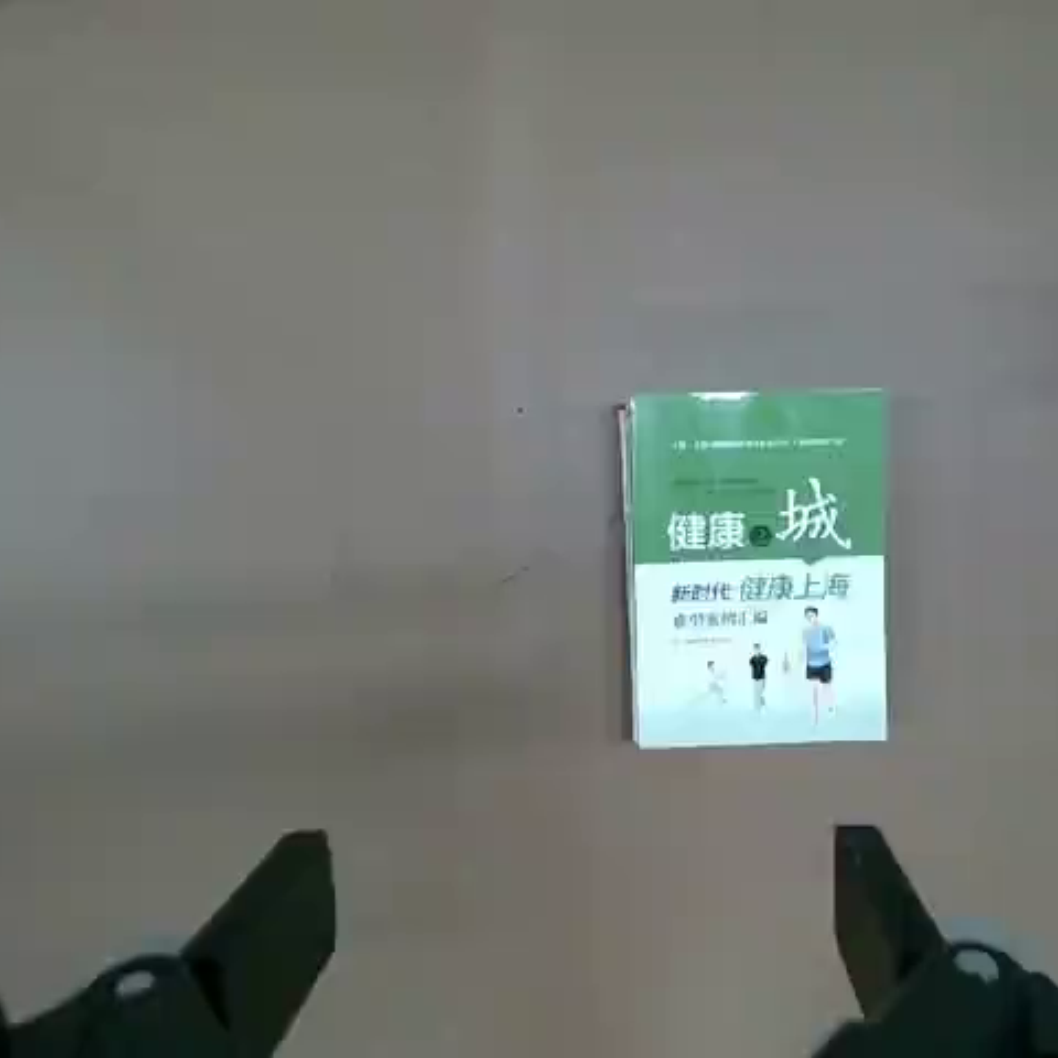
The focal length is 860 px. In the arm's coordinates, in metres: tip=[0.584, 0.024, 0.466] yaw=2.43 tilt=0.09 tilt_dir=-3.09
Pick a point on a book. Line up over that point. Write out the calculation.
Book: at (754, 490)
Going straight down, the gripper lands at: (585, 576)
Error right in the picture ≈ 0.114 m
Error up in the picture ≈ 0.060 m
Picture right, in the arm's axes = (cos(yaw), sin(yaw)) = (cos(2.43), sin(2.43)) = (-0.757, 0.653)
Picture up, in the arm's axes = (-sin(yaw), cos(yaw)) = (-0.653, -0.757)
Move = error right × picture right + error up × picture up = 0.114 × (-0.757, 0.653) + 0.060 × (-0.653, -0.757) = (-0.125, 0.029) m
Goal = tip + move = (0.584, 0.024) + (-0.125, 0.029) = (0.459, 0.053) m
Length of the move = √((-0.125)² + 0.029²) = 0.128 m
Lined up before moving (within 0.02 m)? 0.128 ≥ 0.02, so no
